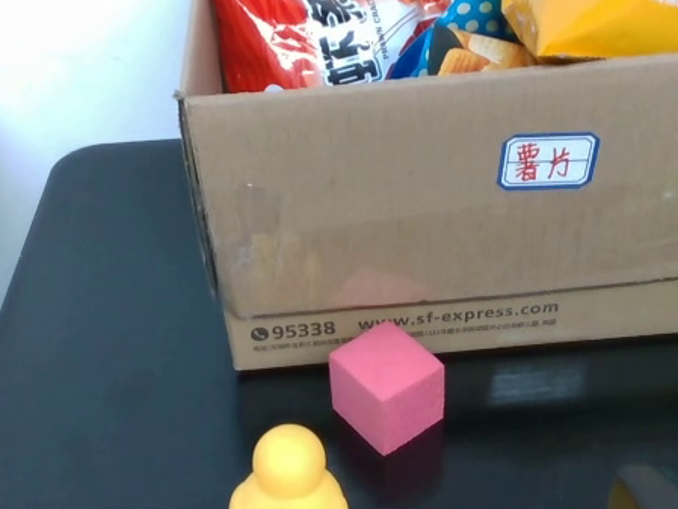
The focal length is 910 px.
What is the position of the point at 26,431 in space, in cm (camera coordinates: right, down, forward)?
(-15.3, 8.7, 44.1)

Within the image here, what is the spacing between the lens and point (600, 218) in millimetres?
419

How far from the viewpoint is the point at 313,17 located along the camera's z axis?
0.496 meters

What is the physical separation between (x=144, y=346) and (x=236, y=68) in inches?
6.41

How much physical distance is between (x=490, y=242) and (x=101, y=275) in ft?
0.792

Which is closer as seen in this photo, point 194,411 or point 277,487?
point 277,487

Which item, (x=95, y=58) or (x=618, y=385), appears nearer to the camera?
(x=618, y=385)

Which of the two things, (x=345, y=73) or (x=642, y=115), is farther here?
(x=345, y=73)

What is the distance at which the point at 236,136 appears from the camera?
378mm

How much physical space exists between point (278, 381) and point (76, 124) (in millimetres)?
342

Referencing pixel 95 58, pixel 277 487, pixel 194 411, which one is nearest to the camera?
pixel 277 487

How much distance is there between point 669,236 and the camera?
428 mm

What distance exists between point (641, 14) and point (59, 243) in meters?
0.360

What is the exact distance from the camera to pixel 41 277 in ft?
1.781

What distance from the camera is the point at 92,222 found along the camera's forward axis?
58.6cm

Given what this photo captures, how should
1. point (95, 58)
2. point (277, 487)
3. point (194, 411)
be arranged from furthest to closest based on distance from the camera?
point (95, 58) → point (194, 411) → point (277, 487)

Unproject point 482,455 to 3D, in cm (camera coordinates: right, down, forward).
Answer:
(6.6, 9.2, 41.6)

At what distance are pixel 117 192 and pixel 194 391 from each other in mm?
204

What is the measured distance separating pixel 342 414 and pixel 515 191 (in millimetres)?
136

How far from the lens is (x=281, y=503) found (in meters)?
0.366

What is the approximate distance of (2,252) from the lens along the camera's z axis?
30.86 inches

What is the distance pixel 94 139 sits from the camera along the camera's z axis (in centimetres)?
71.5

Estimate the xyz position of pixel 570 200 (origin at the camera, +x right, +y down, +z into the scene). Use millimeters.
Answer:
(103, -24, 411)
